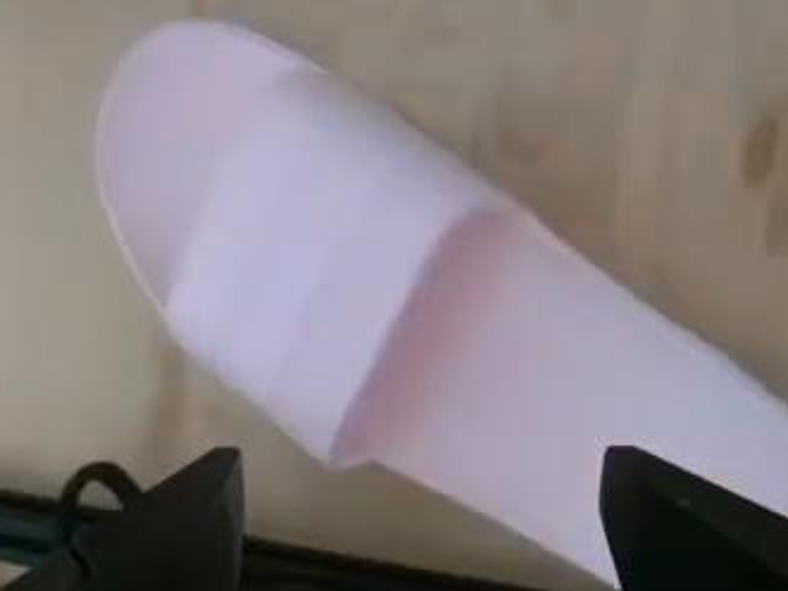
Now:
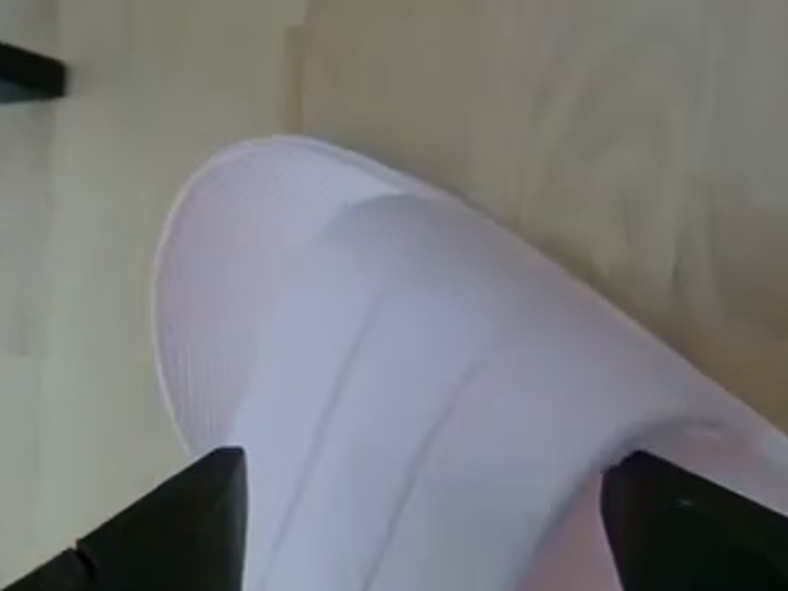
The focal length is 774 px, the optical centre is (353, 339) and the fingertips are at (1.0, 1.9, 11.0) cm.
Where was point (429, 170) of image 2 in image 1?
[311, 49]
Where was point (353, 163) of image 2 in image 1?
[264, 45]
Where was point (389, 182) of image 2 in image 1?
[290, 61]
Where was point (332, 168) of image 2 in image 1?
[250, 50]
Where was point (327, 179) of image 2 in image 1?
[248, 61]
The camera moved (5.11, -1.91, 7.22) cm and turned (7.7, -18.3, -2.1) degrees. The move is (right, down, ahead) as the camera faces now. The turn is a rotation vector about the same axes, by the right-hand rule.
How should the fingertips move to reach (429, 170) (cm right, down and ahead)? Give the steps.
Match in image 1: (311, 49)
Lens distortion: small
Corrected for the turn = (311, 49) rotated by (-7.7, 18.3, 2.1) degrees = (569, 158)
Parallax in x = 569 - 429 = 140 px
Pixels from centre = 569 - 353 = 216 px
Depth = (focal length * move right - pixels from centre * move ahead) / parallax = (774 * 5.11 - 216 * 7.22) / 140 = (3955.14 - 1559.52) / 140 = 2395.62 / 140 = 17.1 cm
Right of the camera = (x - centre x) * depth / focal length = (429 - 353) * 17.1 / 774 = 1.7 cm
Down from the camera = (y - centre y) * depth / focal length = (170 - 339) * 17.1 / 774 = -3.7 cm
Offset = (right, down, depth) - fingertips = (1.7, -3.7, 17.1) - (1.0, 1.9, 11.0) = (0.7, -5.6, 6.1) cm
Between the fingers? no
